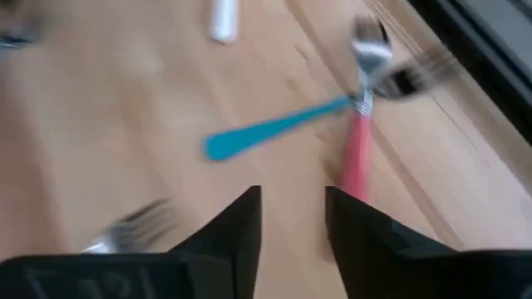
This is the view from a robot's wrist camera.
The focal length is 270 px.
Would light from a torch held at the teal fork at (274, 128) have to travel right or left across the picture to reach the red fork at (357, 154)? Right
If a robot sorting these two by position mixed up its rule and ordered them left-to-right instead of right-to-left, which comes first, the red fork at (357, 154) or the teal fork at (274, 128)? The teal fork
